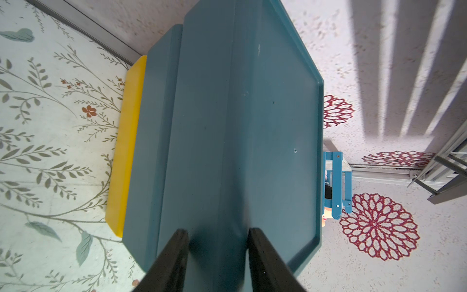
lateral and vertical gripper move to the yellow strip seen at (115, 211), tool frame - 11.9cm to the left and 5.8cm down.
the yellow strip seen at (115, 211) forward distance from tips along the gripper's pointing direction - 7.0cm.
